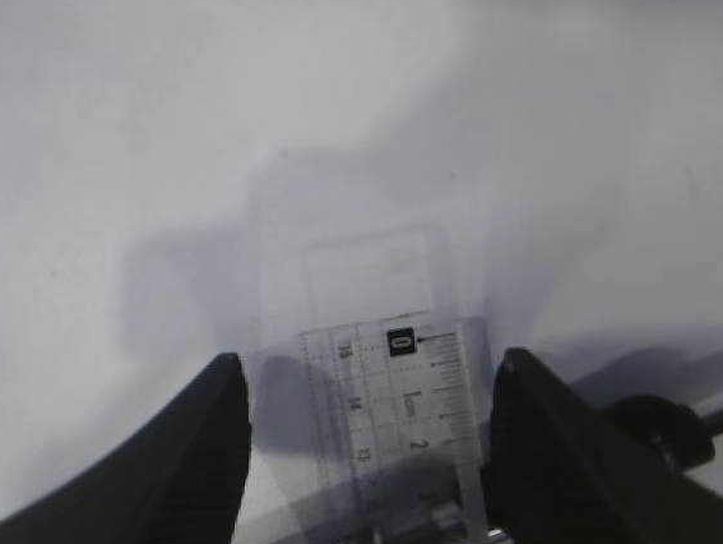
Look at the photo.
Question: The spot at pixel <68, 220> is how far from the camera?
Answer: 128 mm

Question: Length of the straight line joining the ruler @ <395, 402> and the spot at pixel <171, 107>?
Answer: 75 mm

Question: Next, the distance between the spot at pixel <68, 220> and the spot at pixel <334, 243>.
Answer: 54 mm

